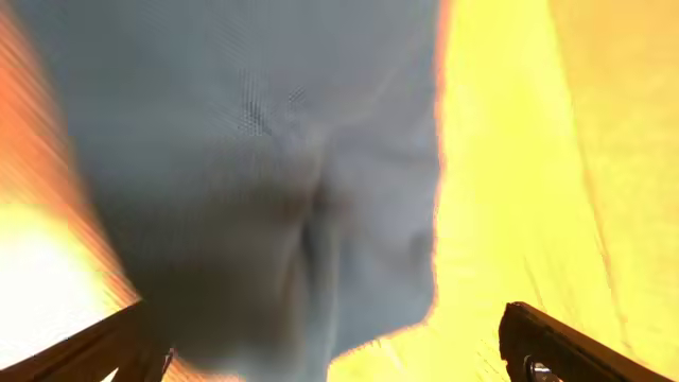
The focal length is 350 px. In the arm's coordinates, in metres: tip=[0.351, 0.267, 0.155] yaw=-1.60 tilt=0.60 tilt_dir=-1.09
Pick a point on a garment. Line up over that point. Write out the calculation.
Garment: at (279, 154)
Where the gripper would land: (214, 203)
Gap right in the image: about 0.047 m
Gap up in the image: about 0.032 m
Image right, in the arm's axes = (cos(yaw), sin(yaw)) = (cos(-1.60), sin(-1.60)) = (-0.029, -1.000)
Image up, in the arm's axes = (-sin(yaw), cos(yaw)) = (1.000, -0.029)
Move = gap right * image right + gap up * image up = 0.047 * (-0.029, -1.000) + 0.032 * (1.000, -0.029) = (0.031, -0.048) m
New position = tip + move = (0.351, 0.267) + (0.031, -0.048) = (0.382, 0.219) m
Length of the move = sqrt(0.031^2 + (-0.048)^2) = 0.057 m
Lined up before the move (within 0.02 m)? 0.057 >= 0.02, so no
